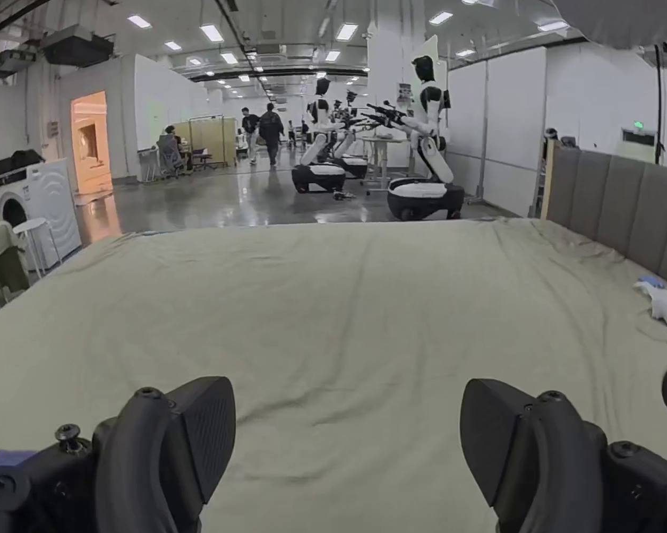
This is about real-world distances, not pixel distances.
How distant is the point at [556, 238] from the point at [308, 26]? approx. 8355 millimeters
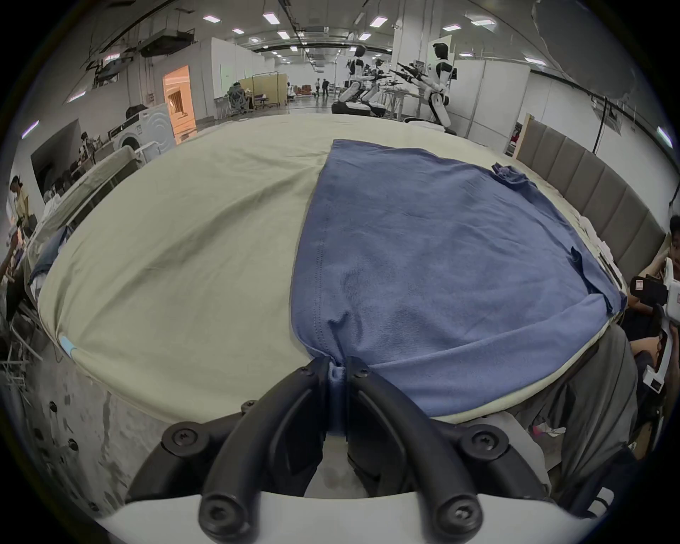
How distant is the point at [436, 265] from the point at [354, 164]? approx. 206 millimeters
